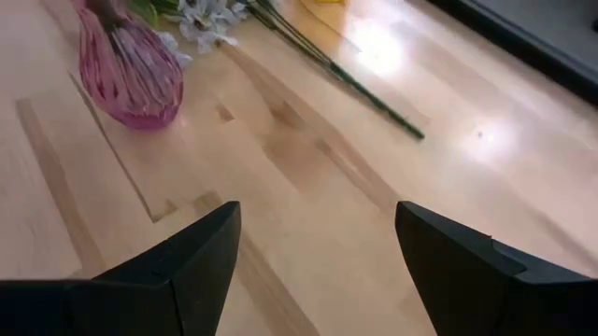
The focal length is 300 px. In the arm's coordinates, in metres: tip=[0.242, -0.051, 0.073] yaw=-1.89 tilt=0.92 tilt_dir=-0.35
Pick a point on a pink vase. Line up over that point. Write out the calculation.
Pink vase: pixel (132, 78)
Going straight down, the gripper lands at: (309, 273)
Gap right in the picture ~ -0.109 m
Gap up in the picture ~ 0.097 m
Picture right, in the arm's axes = (cos(yaw), sin(yaw)) = (cos(-1.89), sin(-1.89)) = (-0.314, -0.949)
Picture up, in the arm's axes = (-sin(yaw), cos(yaw)) = (0.949, -0.314)
Move = gap right * picture right + gap up * picture up = -0.109 * (-0.314, -0.949) + 0.097 * (0.949, -0.314) = (0.126, 0.073) m
New position = tip + move = (0.242, -0.051) + (0.126, 0.073) = (0.368, 0.022) m
Distance to move = sqrt(0.126**2 + 0.073**2) = 0.146 m
Lined up before moving (within 0.02 m)? 0.146 >= 0.02, so no
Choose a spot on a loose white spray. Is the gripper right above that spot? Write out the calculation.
Loose white spray: pixel (201, 14)
Going straight down, the gripper lands at: (309, 273)
Gap right in the picture ~ -0.096 m
Gap up in the picture ~ 0.217 m
Picture right, in the arm's axes = (cos(yaw), sin(yaw)) = (cos(-1.89), sin(-1.89)) = (-0.314, -0.949)
Picture up, in the arm's axes = (-sin(yaw), cos(yaw)) = (0.949, -0.314)
Move = gap right * picture right + gap up * picture up = -0.096 * (-0.314, -0.949) + 0.217 * (0.949, -0.314) = (0.236, 0.023) m
New position = tip + move = (0.242, -0.051) + (0.236, 0.023) = (0.478, -0.028) m
Distance to move = sqrt(0.236**2 + 0.023**2) = 0.237 m
Lined up (within 0.02 m)? 0.237 >= 0.02, so no
